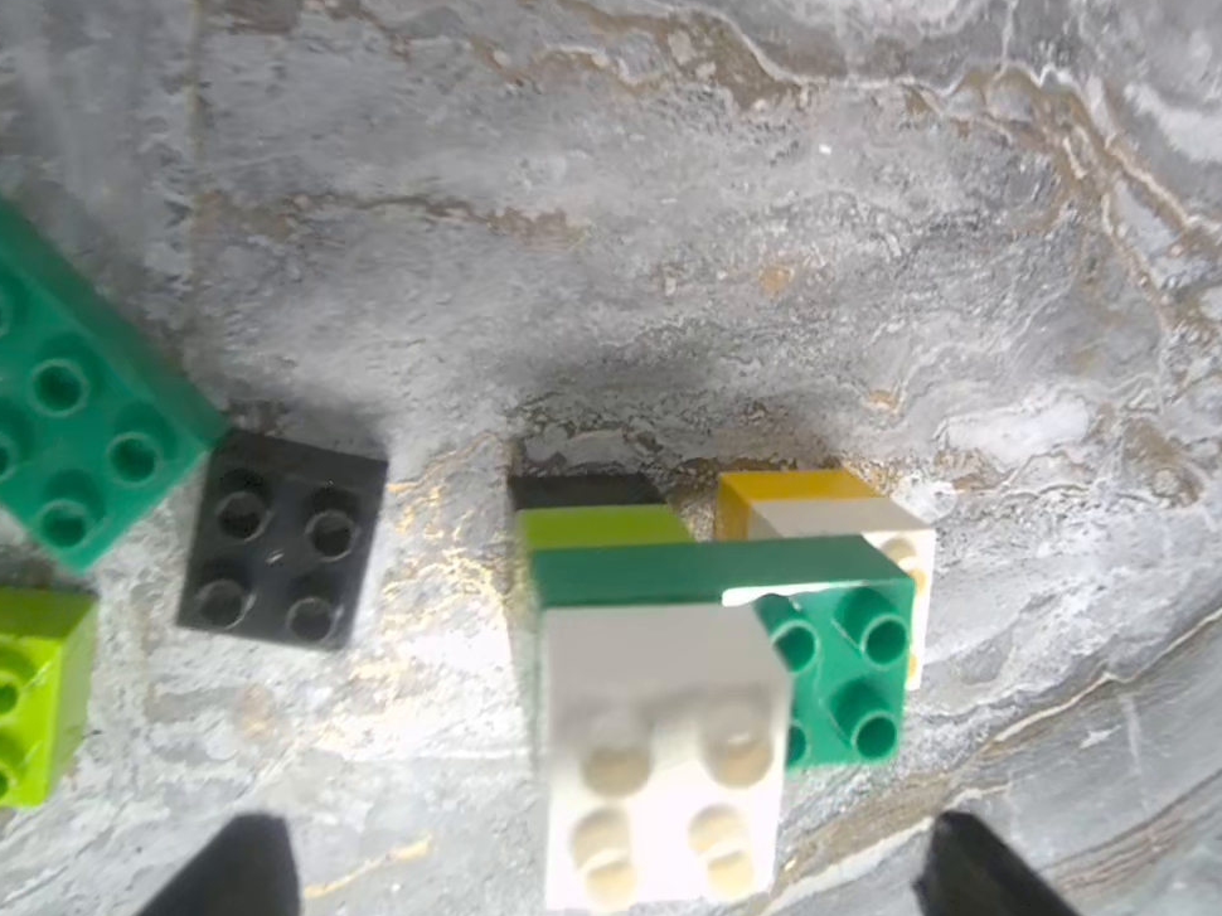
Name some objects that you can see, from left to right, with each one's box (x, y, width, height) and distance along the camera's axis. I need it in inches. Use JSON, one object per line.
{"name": "black toy brick", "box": [178, 431, 209, 218], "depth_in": 6.2}
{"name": "black toy brick", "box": [508, 471, 157, 43], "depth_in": 7.0}
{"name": "green toy brick", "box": [529, 535, 386, 234], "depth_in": 5.5}
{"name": "white toy brick", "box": [540, 605, 252, 308], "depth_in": 4.3}
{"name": "yellow toy brick", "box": [716, 470, 220, 219], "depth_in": 6.8}
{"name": "white toy brick", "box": [751, 496, 185, 193], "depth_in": 6.4}

